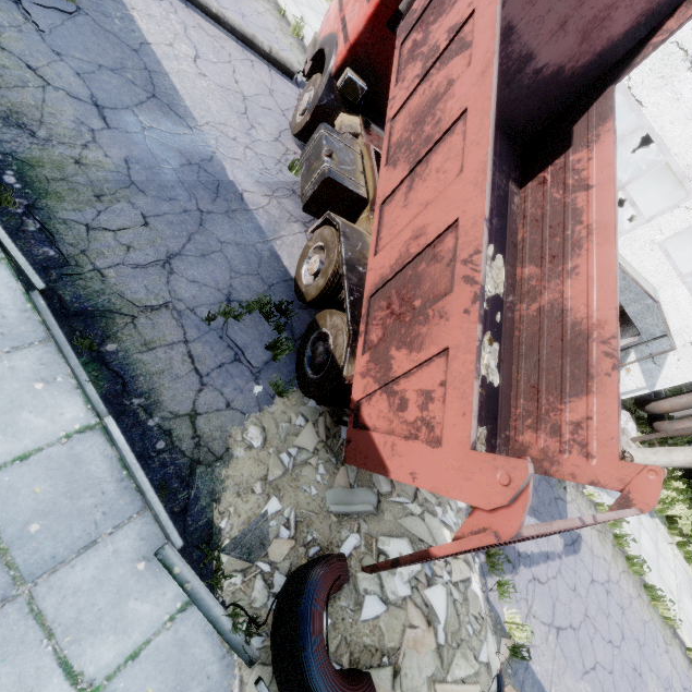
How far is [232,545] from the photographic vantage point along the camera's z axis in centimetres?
380

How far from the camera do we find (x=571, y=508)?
28.7ft

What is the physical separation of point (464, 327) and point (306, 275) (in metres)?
3.62

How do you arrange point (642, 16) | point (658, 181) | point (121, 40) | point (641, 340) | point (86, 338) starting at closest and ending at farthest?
point (86, 338) < point (642, 16) < point (121, 40) < point (641, 340) < point (658, 181)

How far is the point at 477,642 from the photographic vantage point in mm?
4097

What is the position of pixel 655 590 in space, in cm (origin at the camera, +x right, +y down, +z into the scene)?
(816, 643, 918)

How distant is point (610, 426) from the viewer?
4.32m

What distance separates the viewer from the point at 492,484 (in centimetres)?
229

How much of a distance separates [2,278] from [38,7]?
15.3 feet

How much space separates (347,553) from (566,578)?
6.22 meters

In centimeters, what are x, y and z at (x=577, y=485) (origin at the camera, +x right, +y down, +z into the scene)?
(627, 378, 945)

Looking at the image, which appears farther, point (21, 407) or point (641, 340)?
point (641, 340)

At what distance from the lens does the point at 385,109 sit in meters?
7.06

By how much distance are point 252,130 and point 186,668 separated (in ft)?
27.4

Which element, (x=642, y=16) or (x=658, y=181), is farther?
(x=658, y=181)

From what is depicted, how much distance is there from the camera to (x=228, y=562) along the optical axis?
3717 millimetres

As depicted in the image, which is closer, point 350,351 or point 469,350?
point 469,350

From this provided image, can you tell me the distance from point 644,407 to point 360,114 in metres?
14.2

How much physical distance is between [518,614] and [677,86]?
13.6 metres

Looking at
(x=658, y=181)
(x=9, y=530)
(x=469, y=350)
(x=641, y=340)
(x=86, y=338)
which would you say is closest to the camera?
(x=469, y=350)

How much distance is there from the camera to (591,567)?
8194 millimetres

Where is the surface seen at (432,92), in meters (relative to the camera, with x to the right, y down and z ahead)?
(0.93, -2.74, 3.76)

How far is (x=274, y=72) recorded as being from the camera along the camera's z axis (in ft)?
28.2
